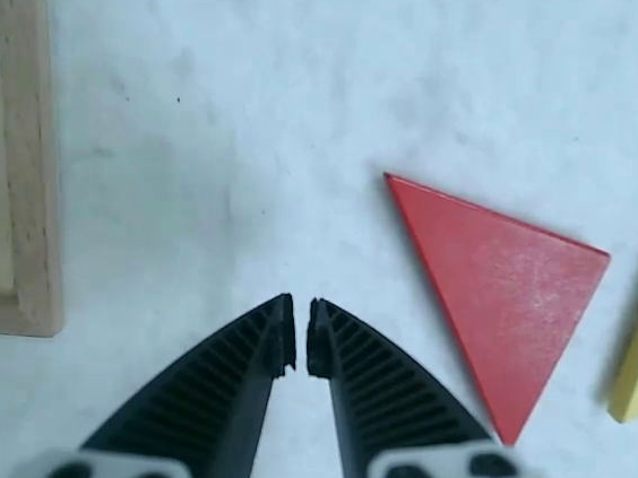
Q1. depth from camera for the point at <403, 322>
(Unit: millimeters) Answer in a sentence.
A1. The estimated depth of the point at <403, 322> from the camera is 156 millimeters.

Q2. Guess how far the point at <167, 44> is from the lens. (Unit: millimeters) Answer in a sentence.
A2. From the look of it, the point at <167, 44> is 137 millimeters from the camera.

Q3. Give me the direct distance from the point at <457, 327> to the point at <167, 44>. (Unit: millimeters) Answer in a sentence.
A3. The estimated distance from the point at <167, 44> to the point at <457, 327> is 112 millimeters.

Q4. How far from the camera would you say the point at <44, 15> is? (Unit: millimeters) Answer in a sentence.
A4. The z-distance from the camera to the point at <44, 15> is 131 millimeters.

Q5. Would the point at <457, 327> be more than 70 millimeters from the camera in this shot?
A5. Yes

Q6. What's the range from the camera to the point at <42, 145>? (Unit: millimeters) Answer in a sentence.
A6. From the lens, the point at <42, 145> is about 137 millimeters away.

